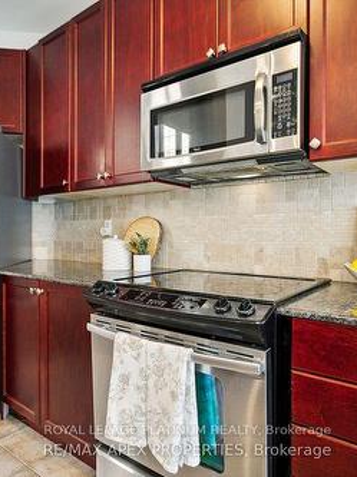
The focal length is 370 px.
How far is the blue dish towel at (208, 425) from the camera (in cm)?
126.6
